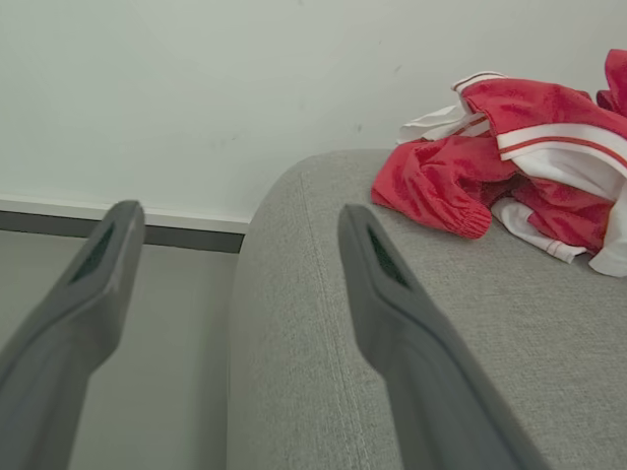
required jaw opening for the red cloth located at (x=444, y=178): 84 millimeters
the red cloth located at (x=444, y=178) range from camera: 336 millimeters
